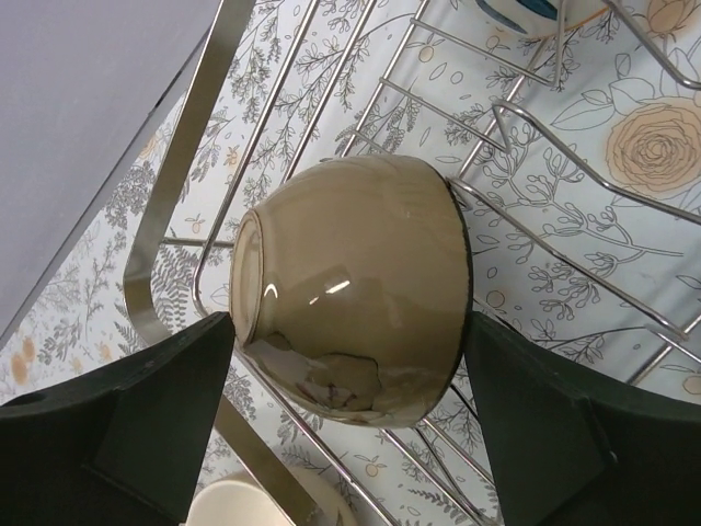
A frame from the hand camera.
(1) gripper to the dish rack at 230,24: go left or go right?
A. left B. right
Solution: A
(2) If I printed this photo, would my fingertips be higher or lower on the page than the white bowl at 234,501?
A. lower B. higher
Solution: B
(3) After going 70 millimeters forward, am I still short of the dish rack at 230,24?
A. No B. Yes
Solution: B
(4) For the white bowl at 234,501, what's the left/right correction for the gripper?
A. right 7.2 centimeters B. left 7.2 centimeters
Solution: B
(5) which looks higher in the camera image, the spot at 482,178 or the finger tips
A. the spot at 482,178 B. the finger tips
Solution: A
